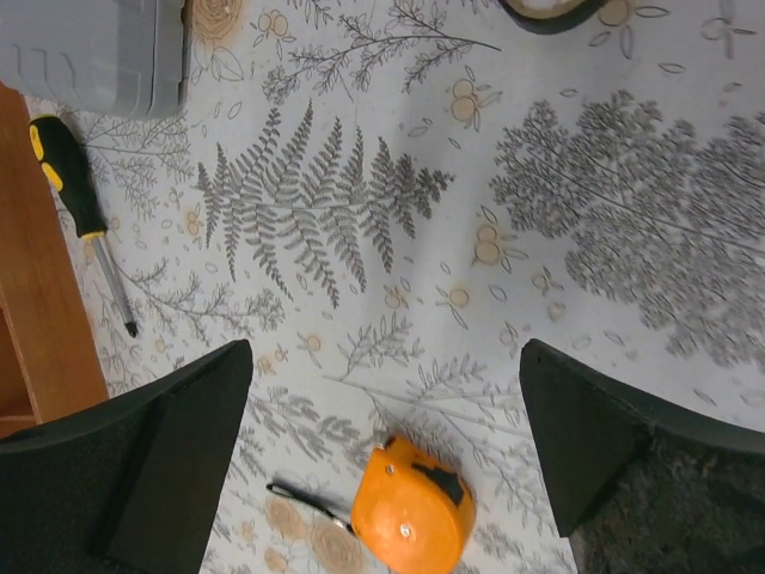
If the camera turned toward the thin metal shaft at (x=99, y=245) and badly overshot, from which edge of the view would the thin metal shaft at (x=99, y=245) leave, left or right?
right
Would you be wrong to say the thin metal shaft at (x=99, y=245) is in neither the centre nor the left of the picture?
yes
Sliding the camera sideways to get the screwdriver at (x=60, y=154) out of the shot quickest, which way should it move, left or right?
right
